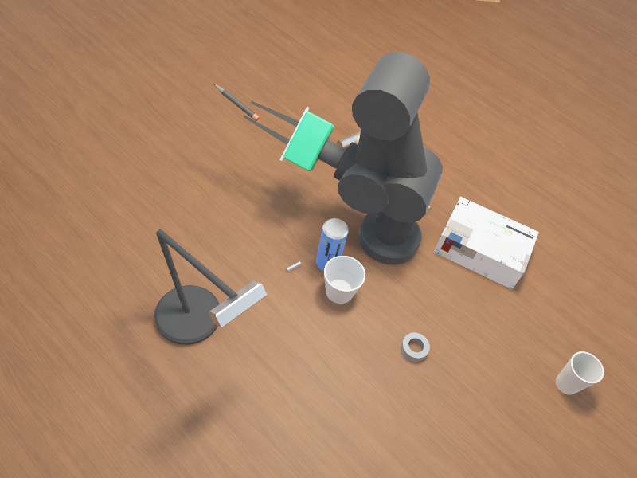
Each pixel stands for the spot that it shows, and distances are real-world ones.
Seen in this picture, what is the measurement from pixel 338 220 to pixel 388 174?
14.3 centimetres

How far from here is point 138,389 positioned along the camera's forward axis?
1.091 m

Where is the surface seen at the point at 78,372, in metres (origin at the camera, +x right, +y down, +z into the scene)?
(-0.450, 0.250, 1.096)

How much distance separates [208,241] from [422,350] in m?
0.519

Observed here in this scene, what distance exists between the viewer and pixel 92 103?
1501 millimetres

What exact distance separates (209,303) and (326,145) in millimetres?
400

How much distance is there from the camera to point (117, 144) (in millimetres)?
1432

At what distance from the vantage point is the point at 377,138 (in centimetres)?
106.0

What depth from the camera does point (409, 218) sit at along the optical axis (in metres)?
1.186

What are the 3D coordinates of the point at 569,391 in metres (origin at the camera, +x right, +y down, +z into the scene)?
(0.503, 0.305, 1.169)

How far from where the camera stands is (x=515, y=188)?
150.2cm

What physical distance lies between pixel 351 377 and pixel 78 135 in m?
0.887

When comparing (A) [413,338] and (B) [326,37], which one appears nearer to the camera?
(A) [413,338]

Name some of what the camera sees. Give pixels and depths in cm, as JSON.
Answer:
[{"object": "can", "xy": [331, 241], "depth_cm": 119.1}, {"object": "marker", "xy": [237, 103], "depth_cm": 122.2}, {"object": "cup", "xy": [343, 278], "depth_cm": 127.2}, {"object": "box", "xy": [486, 243], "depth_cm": 129.8}]

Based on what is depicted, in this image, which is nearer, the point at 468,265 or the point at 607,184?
the point at 468,265

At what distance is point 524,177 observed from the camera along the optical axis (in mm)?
1529

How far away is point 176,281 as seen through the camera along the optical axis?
110.7 cm
